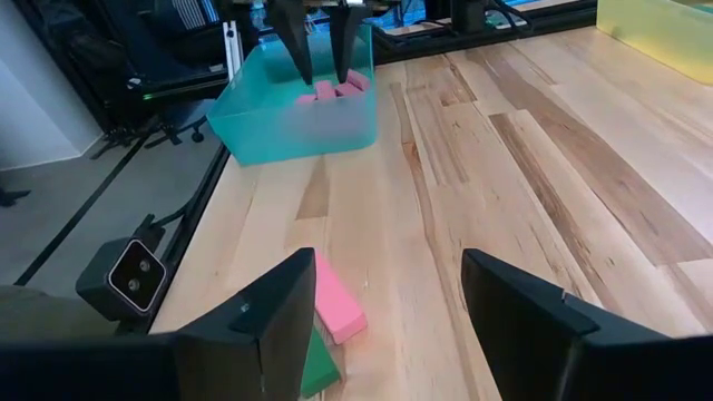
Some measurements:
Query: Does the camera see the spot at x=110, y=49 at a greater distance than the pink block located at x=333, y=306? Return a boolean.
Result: True
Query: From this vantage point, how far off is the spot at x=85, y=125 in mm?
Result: About 2801 millimetres
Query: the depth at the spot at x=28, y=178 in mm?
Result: About 2593 millimetres
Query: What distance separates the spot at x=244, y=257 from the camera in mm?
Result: About 310 millimetres
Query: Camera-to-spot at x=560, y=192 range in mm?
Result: About 303 millimetres
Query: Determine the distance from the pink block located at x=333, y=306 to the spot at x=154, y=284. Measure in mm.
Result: About 147 millimetres
